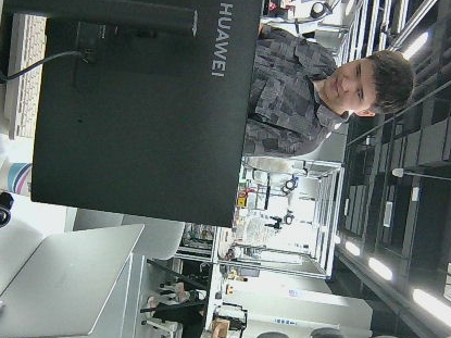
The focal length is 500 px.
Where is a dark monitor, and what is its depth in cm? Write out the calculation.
Location: (151, 72)
Edge pixels: (51, 64), (249, 89)
Size in pixels = √((249 − 51)² + (89 − 64)²) = 200 px
Real size ≈ 30.4 cm
Distance = focal length × real size ÷ size in pixels = 500 × 30.4 ÷ 200 = 76.0 cm
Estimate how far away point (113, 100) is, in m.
0.759
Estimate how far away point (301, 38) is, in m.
1.516
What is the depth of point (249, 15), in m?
0.735
